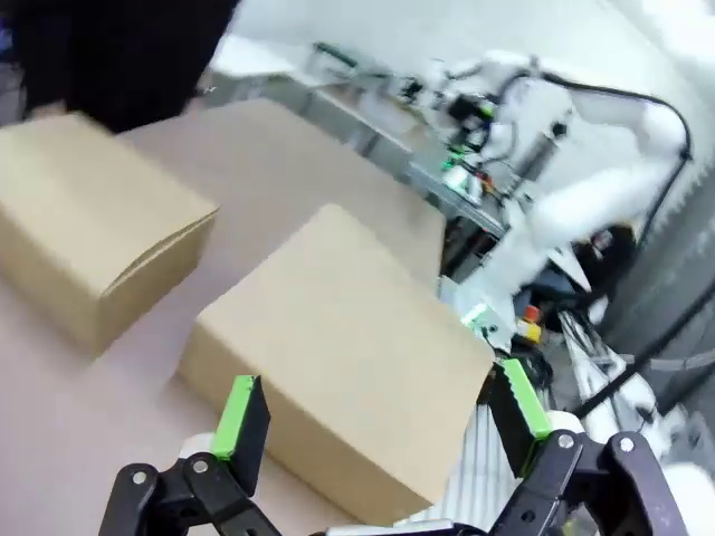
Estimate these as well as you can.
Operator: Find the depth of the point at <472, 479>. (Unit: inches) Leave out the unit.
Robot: 25.4
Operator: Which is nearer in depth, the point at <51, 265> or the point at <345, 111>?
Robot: point at <51, 265>
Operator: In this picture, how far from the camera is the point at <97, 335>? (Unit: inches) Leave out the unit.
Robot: 11.2
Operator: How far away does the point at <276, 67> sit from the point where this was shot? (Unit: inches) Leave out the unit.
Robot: 58.3
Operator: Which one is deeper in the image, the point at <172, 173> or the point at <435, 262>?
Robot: point at <435, 262>
